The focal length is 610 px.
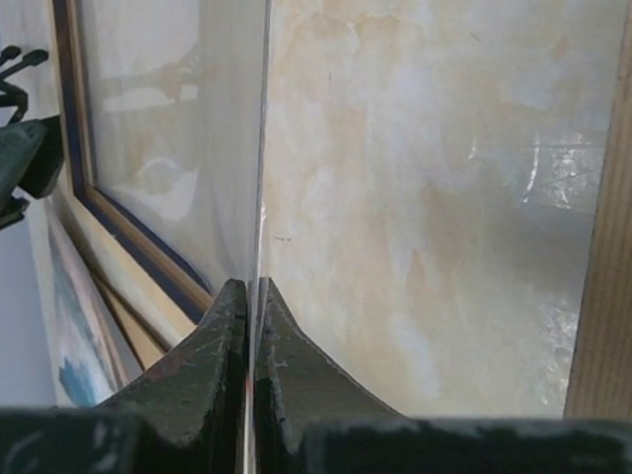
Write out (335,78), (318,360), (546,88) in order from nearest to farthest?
(318,360) < (546,88) < (335,78)

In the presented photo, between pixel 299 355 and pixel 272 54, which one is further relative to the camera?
pixel 272 54

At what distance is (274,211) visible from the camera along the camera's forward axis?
0.753 feet

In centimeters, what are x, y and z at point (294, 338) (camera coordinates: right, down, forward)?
(-0.4, 1.7, 10.4)

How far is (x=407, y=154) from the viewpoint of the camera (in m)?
0.163

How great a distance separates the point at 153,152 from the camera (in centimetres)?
33.3

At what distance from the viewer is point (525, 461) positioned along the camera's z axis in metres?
0.034

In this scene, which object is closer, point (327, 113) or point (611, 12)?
point (611, 12)

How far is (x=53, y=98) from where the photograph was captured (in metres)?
0.551

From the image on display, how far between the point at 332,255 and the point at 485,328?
0.064 meters

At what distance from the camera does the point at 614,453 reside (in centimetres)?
3.5

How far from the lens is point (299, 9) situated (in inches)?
7.55

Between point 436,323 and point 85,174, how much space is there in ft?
1.124

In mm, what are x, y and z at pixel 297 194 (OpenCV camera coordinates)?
(-7, -15, 214)

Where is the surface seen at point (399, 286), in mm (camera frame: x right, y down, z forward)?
(23, 14, 177)

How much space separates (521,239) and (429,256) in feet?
0.100

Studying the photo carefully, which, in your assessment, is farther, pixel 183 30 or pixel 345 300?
pixel 183 30

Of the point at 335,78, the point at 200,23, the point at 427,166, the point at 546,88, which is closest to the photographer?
the point at 546,88

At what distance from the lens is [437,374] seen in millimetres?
171

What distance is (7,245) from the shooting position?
883 millimetres

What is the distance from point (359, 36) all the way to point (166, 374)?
117 mm

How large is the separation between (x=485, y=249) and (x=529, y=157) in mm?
26

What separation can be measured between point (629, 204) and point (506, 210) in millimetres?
34
